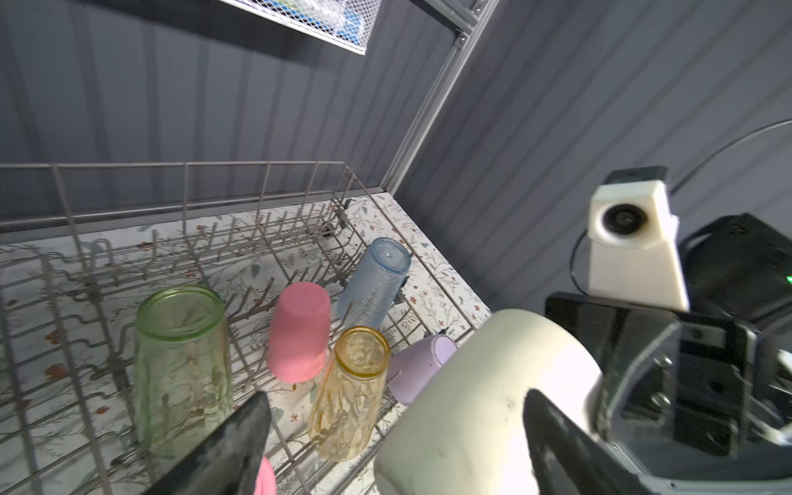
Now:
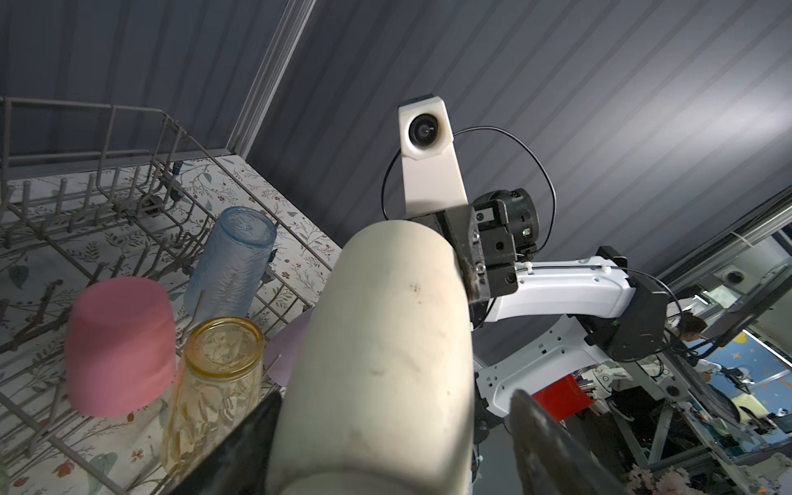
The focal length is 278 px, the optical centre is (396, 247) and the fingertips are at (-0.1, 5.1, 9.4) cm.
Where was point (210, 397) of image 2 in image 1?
[347, 390]
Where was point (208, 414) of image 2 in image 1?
[343, 403]
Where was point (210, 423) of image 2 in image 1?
[343, 411]
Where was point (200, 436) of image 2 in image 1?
[335, 419]
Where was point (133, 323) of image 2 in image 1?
[308, 316]
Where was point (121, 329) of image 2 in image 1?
[301, 319]
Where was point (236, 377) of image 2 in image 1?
[366, 379]
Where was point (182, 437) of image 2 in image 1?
[324, 416]
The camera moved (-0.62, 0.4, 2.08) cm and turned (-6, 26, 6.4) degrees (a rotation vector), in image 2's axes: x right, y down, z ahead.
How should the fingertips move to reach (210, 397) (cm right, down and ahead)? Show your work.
Same point in image 1: (347, 390)
Lens distortion: small, but non-square pixels can throw off triangulation
Estimated depth ≈ 22.5 cm
Right of the camera ≈ -15.1 cm
Down from the camera ≈ 11.3 cm
From the fingertips = (right, down, depth) - fingertips = (-15.1, 11.3, 22.5) - (-0.1, 5.1, 9.4) = (-15.0, 6.2, 13.1) cm
Between the fingers? no
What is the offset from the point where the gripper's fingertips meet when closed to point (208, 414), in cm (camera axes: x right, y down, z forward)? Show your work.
Same point in image 1: (343, 403)
Lens distortion: small, but non-square pixels can throw off triangulation
Estimated depth ≈ 23.1 cm
Right of the camera ≈ -15.7 cm
Down from the camera ≈ 13.0 cm
From the fingertips = (right, down, depth) - fingertips = (-15.7, 13.0, 23.1) - (-0.1, 5.1, 9.4) = (-15.6, 7.9, 13.7) cm
Between the fingers? no
